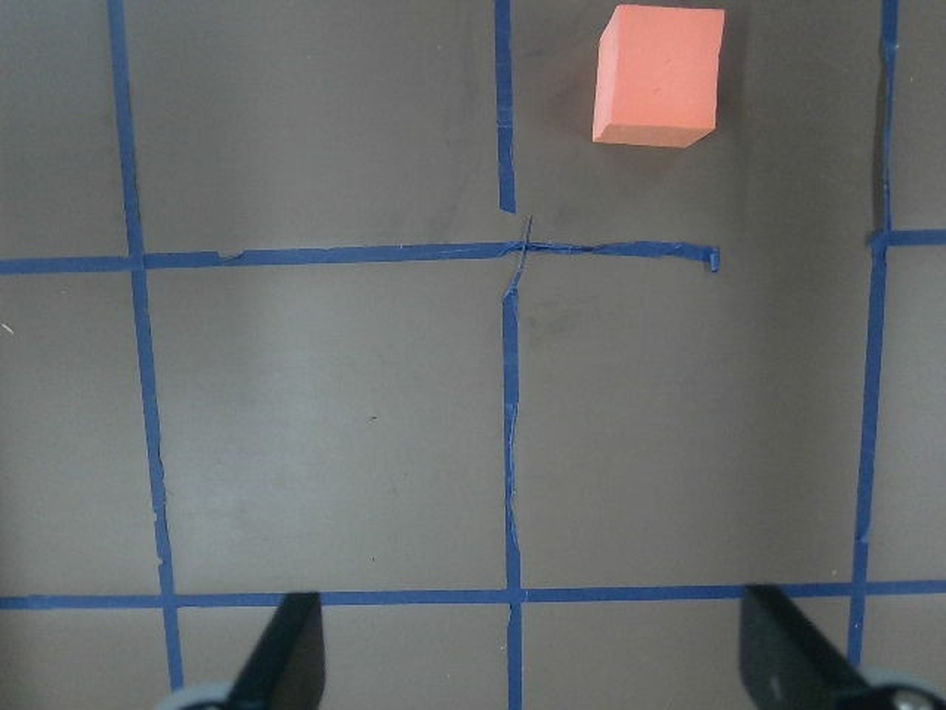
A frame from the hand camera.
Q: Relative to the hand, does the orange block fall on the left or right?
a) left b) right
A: b
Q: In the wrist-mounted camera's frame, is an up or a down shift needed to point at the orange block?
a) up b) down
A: a
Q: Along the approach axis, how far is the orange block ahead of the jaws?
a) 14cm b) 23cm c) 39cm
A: b
